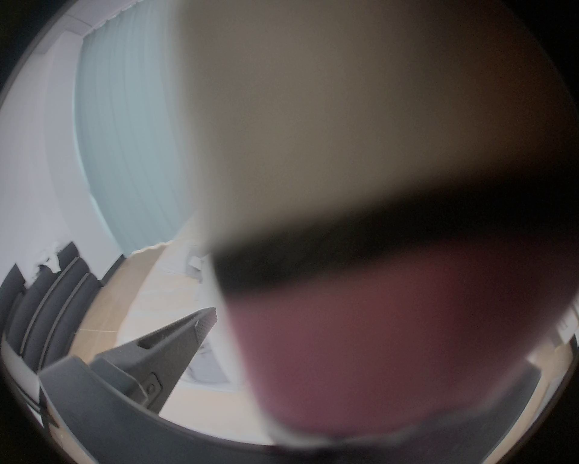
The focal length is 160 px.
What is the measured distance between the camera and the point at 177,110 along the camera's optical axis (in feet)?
3.037

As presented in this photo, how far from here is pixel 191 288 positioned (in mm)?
341

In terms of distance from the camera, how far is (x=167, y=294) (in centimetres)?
32.7

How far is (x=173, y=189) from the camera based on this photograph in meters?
1.262

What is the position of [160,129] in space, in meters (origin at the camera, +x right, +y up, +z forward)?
(-1.116, 0.887, 0.957)

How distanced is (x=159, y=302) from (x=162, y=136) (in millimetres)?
1450

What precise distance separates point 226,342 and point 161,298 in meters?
0.271

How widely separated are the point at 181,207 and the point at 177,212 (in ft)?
0.265

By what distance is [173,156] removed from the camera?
1.118 meters

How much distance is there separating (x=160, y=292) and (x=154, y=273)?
0.407ft

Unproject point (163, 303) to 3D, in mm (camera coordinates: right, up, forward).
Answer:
(-309, -176, 299)

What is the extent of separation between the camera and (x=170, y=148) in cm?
107.3

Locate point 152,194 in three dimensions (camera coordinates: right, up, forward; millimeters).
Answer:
(-1339, 370, 1210)

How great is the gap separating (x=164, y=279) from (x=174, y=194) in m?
1.277

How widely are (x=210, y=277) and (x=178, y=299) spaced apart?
0.592 feet

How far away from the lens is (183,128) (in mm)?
1023

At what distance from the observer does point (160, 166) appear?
111.7 centimetres

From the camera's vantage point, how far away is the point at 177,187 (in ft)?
4.149
